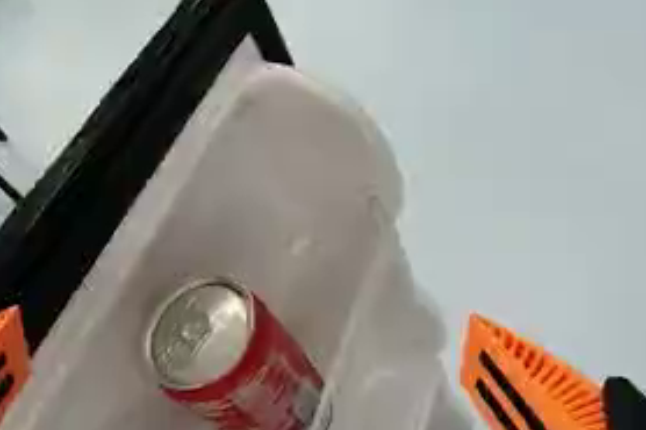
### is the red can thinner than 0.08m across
Yes.

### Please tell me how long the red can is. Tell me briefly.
I'd put the red can at 0.093m.

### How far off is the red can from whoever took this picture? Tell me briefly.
About 0.222m.

